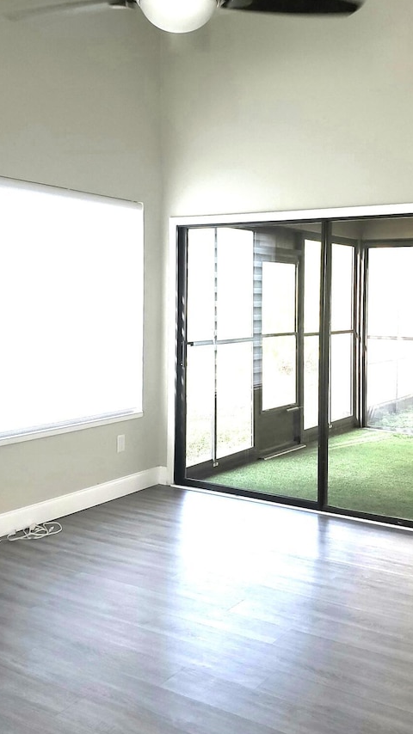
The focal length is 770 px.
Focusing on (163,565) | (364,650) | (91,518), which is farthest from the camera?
(91,518)

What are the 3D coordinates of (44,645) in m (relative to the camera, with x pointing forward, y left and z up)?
(3.14, 0.65, -1.11)

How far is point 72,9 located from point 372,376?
278 cm

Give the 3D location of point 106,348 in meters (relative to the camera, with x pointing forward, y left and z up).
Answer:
(5.19, 0.67, 0.12)

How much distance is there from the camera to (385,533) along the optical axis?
4.57m

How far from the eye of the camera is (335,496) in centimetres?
491

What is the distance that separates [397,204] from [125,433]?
2353 mm

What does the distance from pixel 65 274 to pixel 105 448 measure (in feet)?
3.95

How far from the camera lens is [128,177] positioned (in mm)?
5228

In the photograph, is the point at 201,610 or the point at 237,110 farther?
the point at 237,110

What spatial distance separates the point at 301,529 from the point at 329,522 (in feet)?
0.81

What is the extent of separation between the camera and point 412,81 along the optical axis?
4389 mm

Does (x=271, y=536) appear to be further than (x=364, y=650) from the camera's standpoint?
Yes

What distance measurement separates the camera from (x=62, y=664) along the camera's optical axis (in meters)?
2.98

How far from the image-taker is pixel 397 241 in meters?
4.57

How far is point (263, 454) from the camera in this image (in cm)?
523

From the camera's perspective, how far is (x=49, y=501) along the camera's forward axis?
4.75 m

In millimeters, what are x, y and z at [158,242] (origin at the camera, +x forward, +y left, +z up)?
(5550, 344, 896)

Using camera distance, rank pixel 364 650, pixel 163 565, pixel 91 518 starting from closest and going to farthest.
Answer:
pixel 364 650 → pixel 163 565 → pixel 91 518

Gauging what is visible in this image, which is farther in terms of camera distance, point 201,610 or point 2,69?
point 2,69

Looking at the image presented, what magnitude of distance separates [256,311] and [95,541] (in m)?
1.84

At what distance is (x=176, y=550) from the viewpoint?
423 cm

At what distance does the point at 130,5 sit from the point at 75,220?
2.12 m
